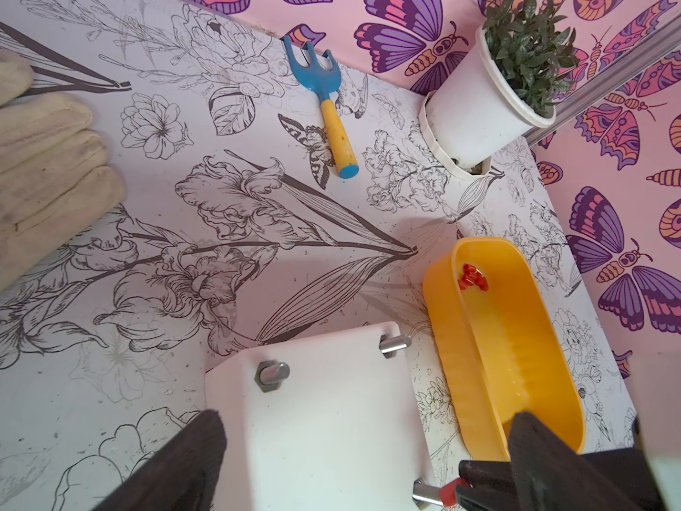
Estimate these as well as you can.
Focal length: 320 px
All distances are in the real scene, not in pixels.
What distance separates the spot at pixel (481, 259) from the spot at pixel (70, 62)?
distance from the spot at pixel (481, 259) to the spot at pixel (70, 62) is roughly 481mm

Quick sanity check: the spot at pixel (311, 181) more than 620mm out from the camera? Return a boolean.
false

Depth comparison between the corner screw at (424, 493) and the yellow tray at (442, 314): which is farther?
From the camera's viewpoint, the farther of the corner screw at (424, 493) and the yellow tray at (442, 314) is the yellow tray.

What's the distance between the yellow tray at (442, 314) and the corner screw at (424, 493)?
Between the yellow tray at (442, 314) and the corner screw at (424, 493), the distance is 198mm.

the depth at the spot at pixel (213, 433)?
From the look of it, the spot at pixel (213, 433) is 94mm from the camera.

